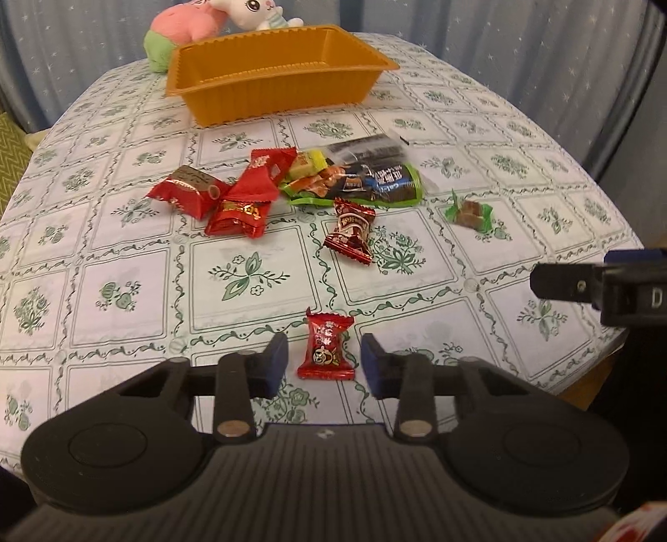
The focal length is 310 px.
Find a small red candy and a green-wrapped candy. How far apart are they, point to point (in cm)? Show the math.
Small red candy: pixel (327, 348), depth ~ 16.2 cm
Green-wrapped candy: pixel (469, 211), depth ~ 23.7 cm
Difference across the image ~ 14.9 cm
Depth difference = 23.7 - 16.2 = 7.5 cm
Total distance = sqrt(difference across the image**2 + depth difference**2) = sqrt(14.9**2 + 7.5**2) = 16.7 cm
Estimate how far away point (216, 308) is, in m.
0.192
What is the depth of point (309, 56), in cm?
43.6
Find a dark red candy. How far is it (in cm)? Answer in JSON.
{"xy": [350, 232], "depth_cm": 21.2}
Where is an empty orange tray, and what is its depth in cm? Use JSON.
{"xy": [275, 75], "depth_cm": 27.8}
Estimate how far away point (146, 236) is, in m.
0.224
